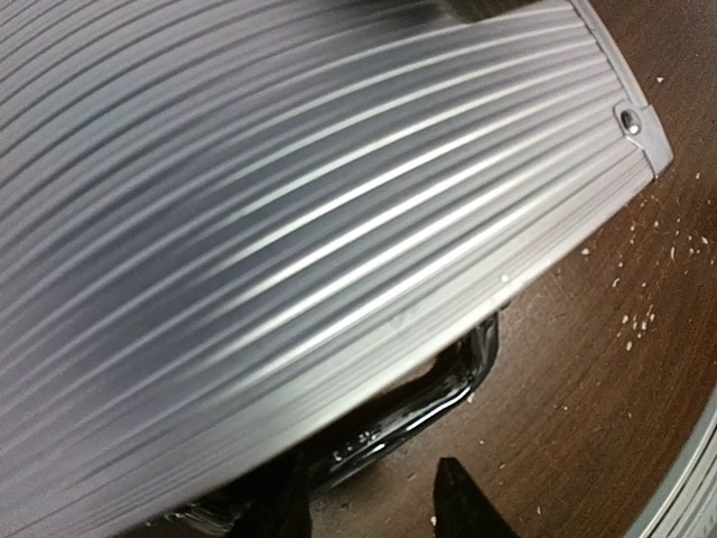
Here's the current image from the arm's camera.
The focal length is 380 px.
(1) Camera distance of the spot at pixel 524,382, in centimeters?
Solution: 12.9
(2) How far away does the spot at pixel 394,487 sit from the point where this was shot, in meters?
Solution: 0.116
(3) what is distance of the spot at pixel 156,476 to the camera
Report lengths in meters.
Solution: 0.041
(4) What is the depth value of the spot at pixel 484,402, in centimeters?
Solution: 12.4
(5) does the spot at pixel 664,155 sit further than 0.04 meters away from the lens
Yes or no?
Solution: Yes
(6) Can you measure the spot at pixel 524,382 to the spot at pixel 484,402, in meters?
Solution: 0.019
